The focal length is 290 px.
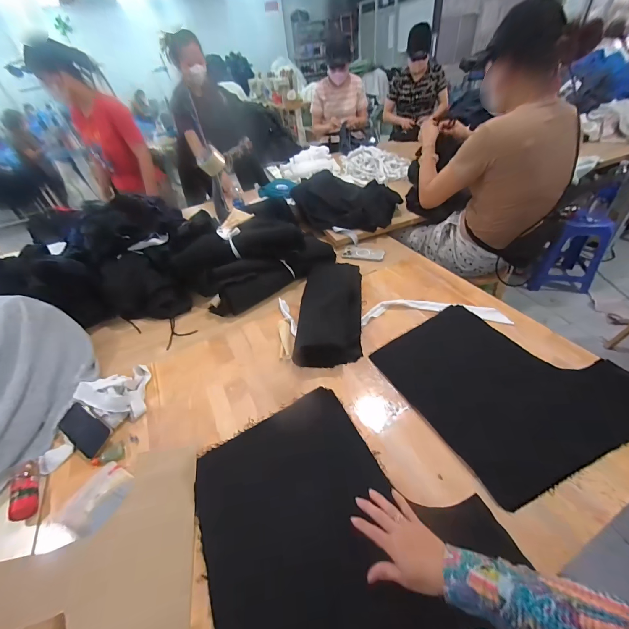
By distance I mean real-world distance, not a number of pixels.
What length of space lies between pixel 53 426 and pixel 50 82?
1684 mm

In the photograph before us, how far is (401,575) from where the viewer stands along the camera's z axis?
40.2 cm

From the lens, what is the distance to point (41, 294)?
0.877 metres

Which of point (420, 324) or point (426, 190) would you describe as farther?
point (426, 190)

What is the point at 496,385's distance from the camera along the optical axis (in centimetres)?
62.7

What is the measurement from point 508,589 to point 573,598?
6.1 cm

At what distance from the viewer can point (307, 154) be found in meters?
1.633

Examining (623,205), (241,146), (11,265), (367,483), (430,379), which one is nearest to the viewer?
(367,483)

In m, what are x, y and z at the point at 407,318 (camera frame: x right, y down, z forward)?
(0.273, 0.013, 0.848)

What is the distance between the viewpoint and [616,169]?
152.9 cm

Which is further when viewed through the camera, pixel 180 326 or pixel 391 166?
pixel 391 166

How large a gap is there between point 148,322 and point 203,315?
0.620ft

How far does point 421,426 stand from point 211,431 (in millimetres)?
462

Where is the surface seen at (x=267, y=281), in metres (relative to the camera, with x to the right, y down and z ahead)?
(-0.159, -0.113, 0.985)

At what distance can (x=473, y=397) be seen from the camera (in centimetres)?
66.7

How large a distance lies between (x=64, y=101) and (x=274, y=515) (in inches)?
82.24

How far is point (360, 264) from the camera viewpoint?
1.086m

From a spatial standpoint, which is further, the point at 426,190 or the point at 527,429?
the point at 426,190

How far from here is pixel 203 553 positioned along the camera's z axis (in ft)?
1.591

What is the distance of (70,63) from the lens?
140.5 cm

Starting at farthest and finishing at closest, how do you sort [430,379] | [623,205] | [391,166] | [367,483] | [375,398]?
[623,205] > [391,166] > [430,379] > [375,398] > [367,483]

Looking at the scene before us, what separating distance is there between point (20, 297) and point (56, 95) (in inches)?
51.39

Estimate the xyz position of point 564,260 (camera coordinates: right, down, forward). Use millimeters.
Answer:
(1736, -371, 2014)
